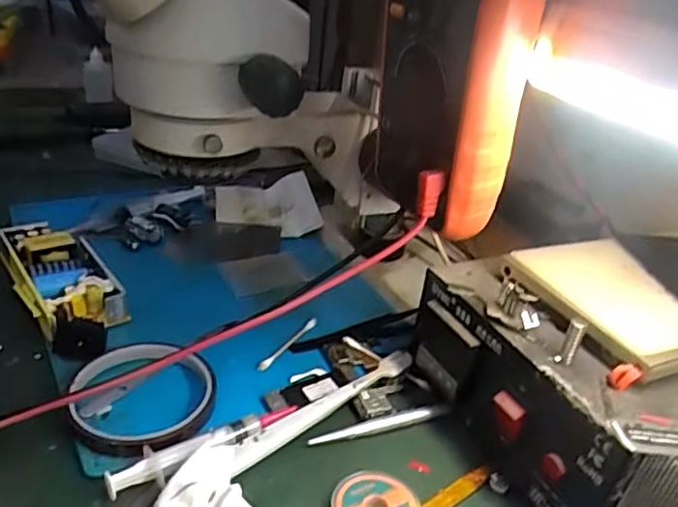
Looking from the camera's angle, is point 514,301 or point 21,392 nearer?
point 514,301

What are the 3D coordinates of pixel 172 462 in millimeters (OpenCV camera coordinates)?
(-89, 111, 318)

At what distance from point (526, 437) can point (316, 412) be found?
0.124m

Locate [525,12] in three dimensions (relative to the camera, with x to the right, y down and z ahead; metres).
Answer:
(0.080, -0.104, 0.255)

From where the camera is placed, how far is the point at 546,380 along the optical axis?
29.9 cm

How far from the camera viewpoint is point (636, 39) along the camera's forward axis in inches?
21.19

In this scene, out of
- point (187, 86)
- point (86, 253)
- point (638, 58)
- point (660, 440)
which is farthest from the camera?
point (638, 58)

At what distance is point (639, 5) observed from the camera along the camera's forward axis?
1.888 ft

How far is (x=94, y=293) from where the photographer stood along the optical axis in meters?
0.423

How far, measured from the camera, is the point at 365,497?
0.315 m

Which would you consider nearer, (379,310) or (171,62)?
(171,62)

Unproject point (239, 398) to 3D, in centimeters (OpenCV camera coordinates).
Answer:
(-6.3, 9.2, 37.7)

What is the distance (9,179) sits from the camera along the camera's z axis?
2.233 feet

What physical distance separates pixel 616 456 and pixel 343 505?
13.5cm

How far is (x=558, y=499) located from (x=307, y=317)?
213 millimetres

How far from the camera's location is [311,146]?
0.412 meters

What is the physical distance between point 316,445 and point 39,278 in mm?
235

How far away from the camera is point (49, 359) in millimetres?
383

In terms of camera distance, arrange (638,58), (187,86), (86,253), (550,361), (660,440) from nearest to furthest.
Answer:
(660,440)
(550,361)
(187,86)
(86,253)
(638,58)

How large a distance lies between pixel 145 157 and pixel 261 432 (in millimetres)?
190

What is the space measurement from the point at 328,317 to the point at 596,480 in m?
0.226

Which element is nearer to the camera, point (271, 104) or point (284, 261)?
point (271, 104)

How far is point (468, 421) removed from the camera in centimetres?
36.3
